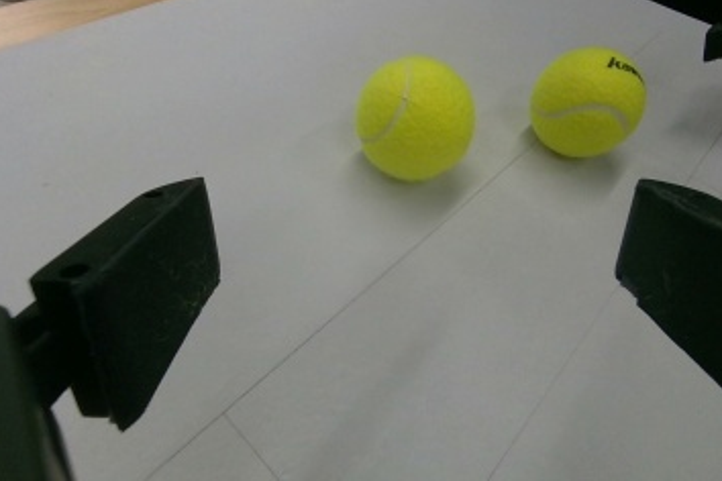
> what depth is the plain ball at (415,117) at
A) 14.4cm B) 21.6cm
B)
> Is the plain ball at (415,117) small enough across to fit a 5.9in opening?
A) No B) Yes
B)
